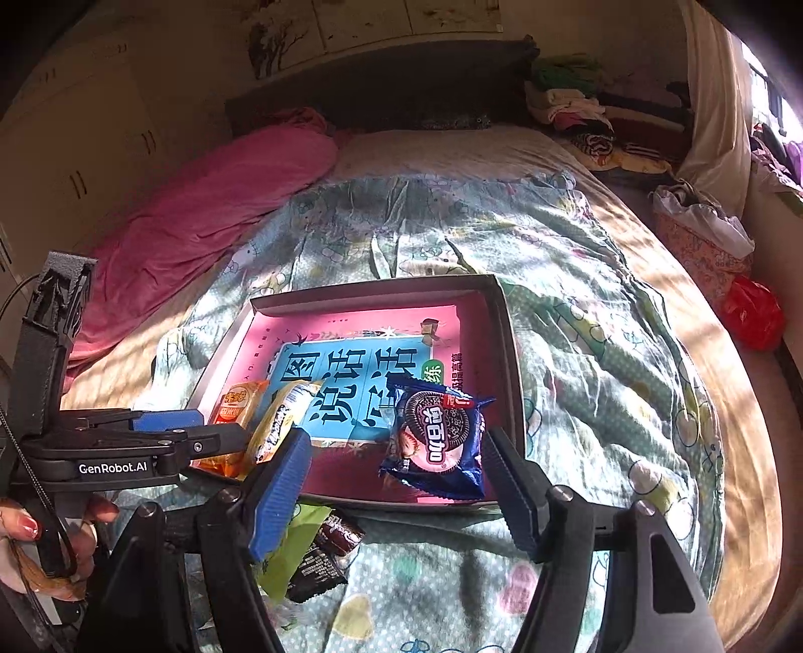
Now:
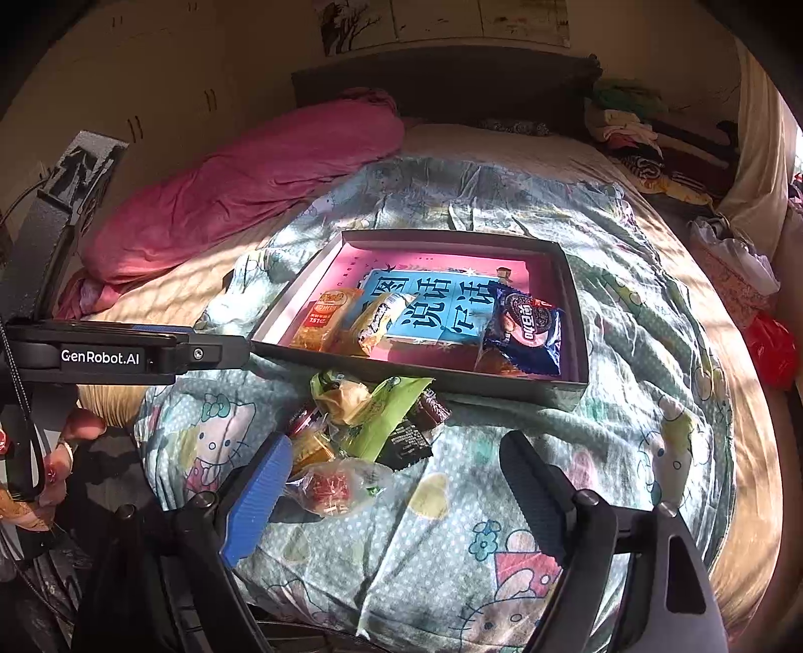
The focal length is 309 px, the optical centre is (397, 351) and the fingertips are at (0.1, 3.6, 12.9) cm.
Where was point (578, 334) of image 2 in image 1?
[518, 411]
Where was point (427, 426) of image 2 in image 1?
[338, 554]
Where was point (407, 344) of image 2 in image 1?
[315, 449]
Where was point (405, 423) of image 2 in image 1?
[314, 552]
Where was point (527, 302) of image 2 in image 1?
[436, 403]
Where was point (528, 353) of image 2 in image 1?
[438, 476]
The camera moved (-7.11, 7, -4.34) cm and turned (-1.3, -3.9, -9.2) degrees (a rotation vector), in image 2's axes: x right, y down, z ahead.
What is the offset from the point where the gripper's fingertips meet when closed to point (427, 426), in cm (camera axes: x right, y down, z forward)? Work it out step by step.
In image 1: (338, 554)
Lens distortion: too large to triangulate
Depth by eye ≈ 22.2 cm
Right of the camera = (x - centre x) · depth / focal length = (427 - 397) · 22.2 / 309 = 2.2 cm
Down from the camera = (y - centre y) · depth / focal length = (426 - 351) · 22.2 / 309 = 5.4 cm
From the fingertips = (right, down, depth) - fingertips = (2.2, 5.4, 22.2) - (0.1, 3.6, 12.9) = (2.1, 1.8, 9.3) cm
Would the fingertips close on that exact spot? no
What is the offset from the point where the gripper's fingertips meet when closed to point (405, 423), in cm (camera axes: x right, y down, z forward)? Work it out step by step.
In image 1: (314, 552)
Lens distortion: too large to triangulate
Depth by eye ≈ 22.3 cm
Right of the camera = (x - centre x) · depth / focal length = (405 - 397) · 22.3 / 309 = 0.6 cm
Down from the camera = (y - centre y) · depth / focal length = (423 - 351) · 22.3 / 309 = 5.2 cm
From the fingertips = (right, down, depth) - fingertips = (0.6, 5.2, 22.3) - (0.1, 3.6, 12.9) = (0.5, 1.6, 9.4) cm
Would the fingertips close on that exact spot? no
